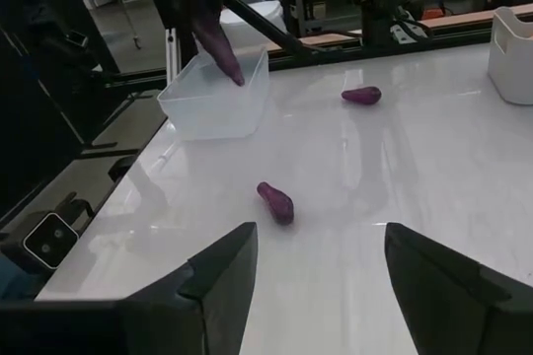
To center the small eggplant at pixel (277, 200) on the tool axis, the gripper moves 25 millimeters to the left and 69 millimeters down.
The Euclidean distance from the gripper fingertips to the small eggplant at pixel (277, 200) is 191 millimeters.
